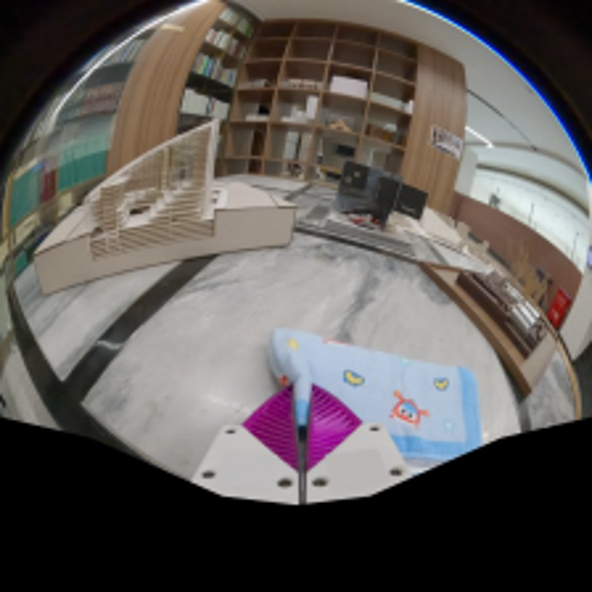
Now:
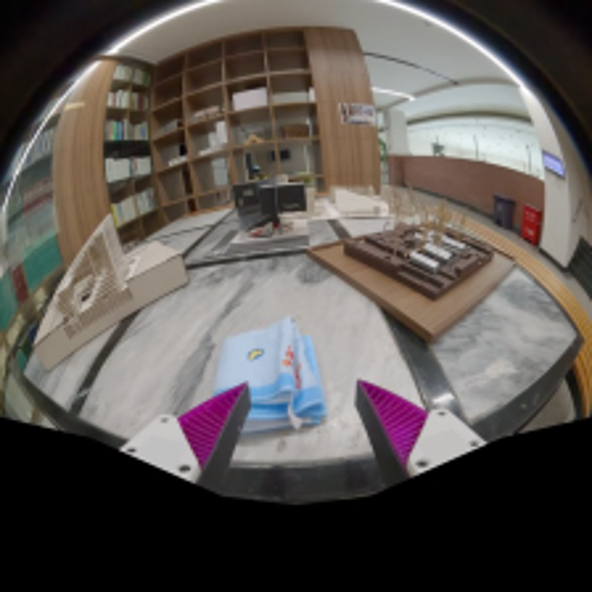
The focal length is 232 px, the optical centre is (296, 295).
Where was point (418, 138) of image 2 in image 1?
[481, 184]
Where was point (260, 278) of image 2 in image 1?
[383, 275]
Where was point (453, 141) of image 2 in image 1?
[511, 199]
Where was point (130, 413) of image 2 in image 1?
[215, 441]
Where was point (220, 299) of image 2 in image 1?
[343, 284]
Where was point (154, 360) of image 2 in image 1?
[259, 346]
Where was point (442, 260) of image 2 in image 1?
[530, 323]
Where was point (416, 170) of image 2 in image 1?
[472, 213]
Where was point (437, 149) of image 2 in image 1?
[494, 200]
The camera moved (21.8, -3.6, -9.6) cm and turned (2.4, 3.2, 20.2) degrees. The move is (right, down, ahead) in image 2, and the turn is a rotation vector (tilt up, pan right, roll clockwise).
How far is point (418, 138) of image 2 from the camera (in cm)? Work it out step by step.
In image 1: (481, 184)
Lens distortion: too large to triangulate
Estimated depth ~ 495.5 cm
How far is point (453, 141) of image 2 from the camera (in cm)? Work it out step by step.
In image 1: (511, 199)
Lens distortion: too large to triangulate
Estimated depth ~ 380.5 cm
